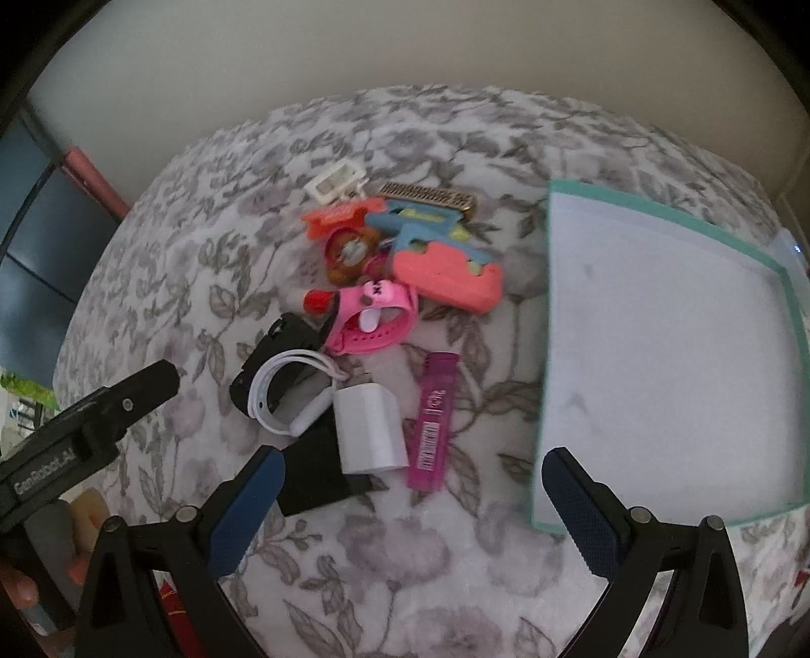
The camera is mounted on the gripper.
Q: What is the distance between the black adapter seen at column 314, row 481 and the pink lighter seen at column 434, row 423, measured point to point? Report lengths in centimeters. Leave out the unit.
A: 7.4
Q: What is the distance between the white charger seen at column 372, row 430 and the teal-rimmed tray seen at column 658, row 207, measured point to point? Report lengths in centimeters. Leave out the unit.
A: 26.8
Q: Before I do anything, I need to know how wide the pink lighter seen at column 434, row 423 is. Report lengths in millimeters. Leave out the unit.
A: 20
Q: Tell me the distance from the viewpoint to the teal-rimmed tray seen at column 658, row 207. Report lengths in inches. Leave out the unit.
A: 6.7
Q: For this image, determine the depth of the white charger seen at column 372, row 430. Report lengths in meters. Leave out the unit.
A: 0.144
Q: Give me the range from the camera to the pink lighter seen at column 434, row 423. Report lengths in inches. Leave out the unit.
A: 6.6
